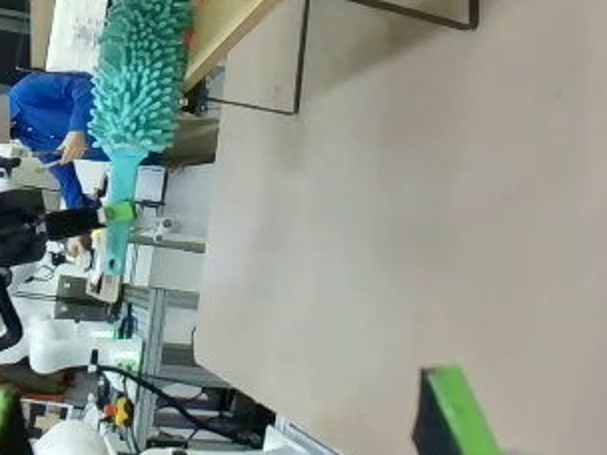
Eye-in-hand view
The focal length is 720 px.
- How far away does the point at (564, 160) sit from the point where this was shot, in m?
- Approximately 0.439 meters.
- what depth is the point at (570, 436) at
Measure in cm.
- Approximately 40.0 centimeters.
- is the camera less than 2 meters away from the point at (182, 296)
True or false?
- False.
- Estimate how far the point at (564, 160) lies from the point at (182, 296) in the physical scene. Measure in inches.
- Approximately 93.6 inches.
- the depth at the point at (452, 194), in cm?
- Approximately 55.9 centimeters.
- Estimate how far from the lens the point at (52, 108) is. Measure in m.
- Approximately 2.574 meters.
